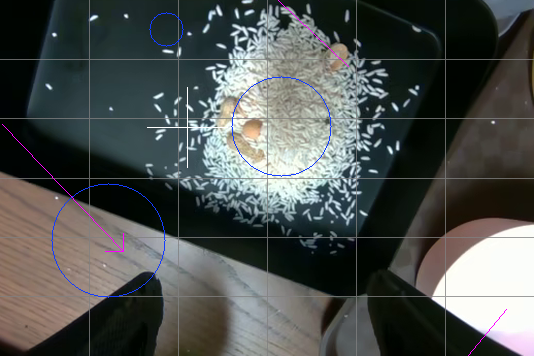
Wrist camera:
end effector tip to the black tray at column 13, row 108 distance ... 218 mm
